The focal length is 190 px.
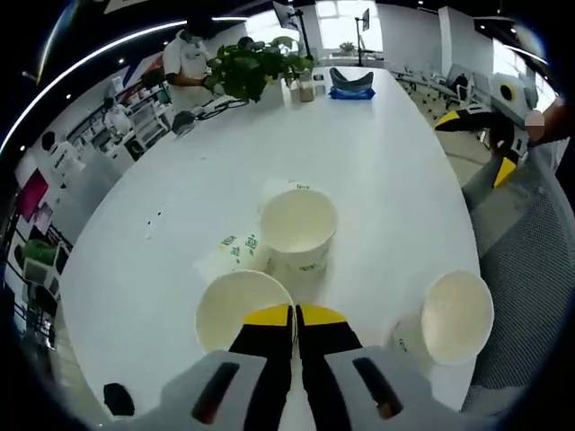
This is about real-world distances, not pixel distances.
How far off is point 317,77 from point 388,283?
769 mm

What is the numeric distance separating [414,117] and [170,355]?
0.811m

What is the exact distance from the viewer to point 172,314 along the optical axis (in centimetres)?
20.8

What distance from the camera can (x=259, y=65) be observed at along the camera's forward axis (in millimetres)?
473

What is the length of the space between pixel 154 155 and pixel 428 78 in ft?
14.981

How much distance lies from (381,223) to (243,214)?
0.215 metres

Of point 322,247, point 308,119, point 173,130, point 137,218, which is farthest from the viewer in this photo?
point 173,130

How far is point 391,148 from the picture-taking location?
14.11 inches

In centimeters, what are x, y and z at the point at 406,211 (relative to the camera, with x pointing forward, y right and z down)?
(25.2, 17.4, -0.5)

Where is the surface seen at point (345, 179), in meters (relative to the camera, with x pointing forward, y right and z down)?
(0.319, 0.093, -0.062)

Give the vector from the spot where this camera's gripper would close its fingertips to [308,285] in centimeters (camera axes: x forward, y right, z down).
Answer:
(9.0, 2.2, 3.3)

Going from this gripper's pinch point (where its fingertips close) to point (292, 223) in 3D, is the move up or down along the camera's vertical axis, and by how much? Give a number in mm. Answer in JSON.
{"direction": "up", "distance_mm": 42}

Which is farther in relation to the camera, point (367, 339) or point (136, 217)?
point (136, 217)

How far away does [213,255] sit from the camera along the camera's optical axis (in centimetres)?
18.5

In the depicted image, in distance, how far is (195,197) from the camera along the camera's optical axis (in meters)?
0.368

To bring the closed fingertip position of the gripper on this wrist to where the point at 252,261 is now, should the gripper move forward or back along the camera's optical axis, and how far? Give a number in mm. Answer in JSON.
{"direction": "forward", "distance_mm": 60}

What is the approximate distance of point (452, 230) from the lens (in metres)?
0.212

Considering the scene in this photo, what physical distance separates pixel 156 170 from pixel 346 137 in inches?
24.14

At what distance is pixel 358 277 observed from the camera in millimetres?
208

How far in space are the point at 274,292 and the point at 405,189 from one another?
0.272 m

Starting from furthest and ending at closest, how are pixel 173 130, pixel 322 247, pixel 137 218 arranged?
pixel 173 130 > pixel 137 218 > pixel 322 247

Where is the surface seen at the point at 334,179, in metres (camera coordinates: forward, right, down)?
(0.324, 0.075, -0.062)

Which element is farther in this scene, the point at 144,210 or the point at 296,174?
the point at 144,210

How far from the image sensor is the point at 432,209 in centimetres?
24.3

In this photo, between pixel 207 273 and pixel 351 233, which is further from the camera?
pixel 351 233

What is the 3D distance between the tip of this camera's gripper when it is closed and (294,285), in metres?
0.099

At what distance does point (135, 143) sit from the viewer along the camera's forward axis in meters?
1.824
